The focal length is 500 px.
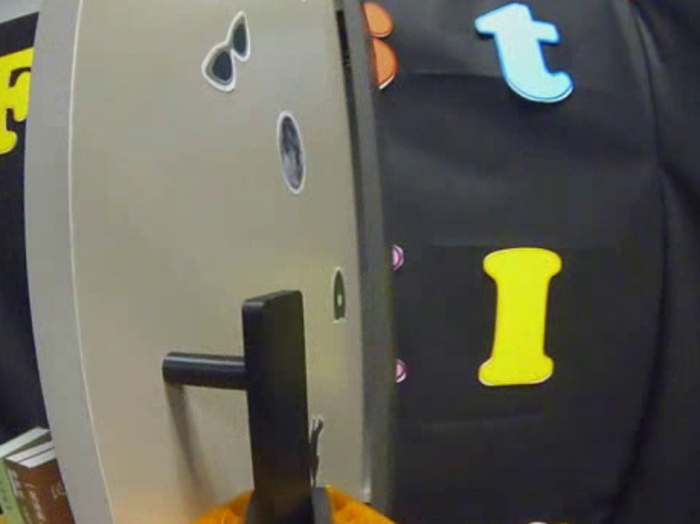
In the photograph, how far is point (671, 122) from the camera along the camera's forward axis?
0.737 m

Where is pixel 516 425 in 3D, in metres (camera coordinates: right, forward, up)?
(0.287, 0.771, -0.311)

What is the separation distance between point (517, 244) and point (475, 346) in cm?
19.7

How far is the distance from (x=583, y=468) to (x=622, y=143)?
2.146 ft

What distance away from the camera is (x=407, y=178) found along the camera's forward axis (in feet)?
2.514

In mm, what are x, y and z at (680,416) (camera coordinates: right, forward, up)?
(650, 765, -325)

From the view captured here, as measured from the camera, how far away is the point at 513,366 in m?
0.776

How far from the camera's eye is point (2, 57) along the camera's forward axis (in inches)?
28.50

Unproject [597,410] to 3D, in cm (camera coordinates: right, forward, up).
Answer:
(44.2, 76.9, -29.0)

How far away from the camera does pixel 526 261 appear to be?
763 millimetres

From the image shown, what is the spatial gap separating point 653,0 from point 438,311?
2.715 feet

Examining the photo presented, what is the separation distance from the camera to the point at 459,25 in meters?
0.746

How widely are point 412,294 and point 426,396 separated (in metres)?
0.191

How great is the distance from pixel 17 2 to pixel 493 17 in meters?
0.993

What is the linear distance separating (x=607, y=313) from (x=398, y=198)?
0.416m

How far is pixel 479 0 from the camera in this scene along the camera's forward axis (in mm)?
741

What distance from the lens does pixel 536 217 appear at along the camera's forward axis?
2.501 feet

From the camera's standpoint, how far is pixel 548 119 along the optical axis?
29.60 inches
